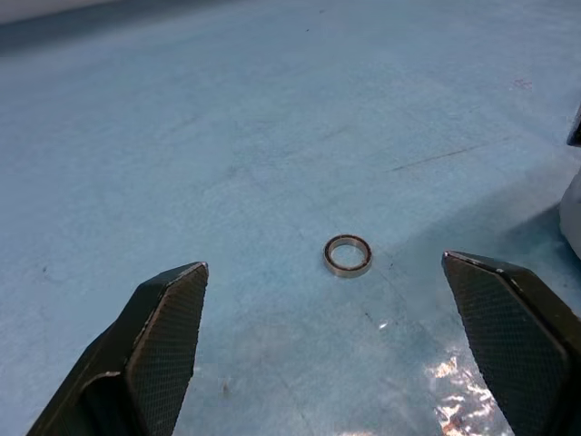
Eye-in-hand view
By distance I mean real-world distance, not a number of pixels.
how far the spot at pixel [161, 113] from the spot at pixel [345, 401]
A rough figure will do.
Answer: About 0.23 meters.
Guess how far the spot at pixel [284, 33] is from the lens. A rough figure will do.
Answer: About 0.35 meters.
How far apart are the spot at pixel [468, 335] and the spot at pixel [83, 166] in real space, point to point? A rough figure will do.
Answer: About 0.24 meters.
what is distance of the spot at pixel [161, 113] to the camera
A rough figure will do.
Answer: About 0.27 meters.
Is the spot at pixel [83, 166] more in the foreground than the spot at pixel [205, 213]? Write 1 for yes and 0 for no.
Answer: 0
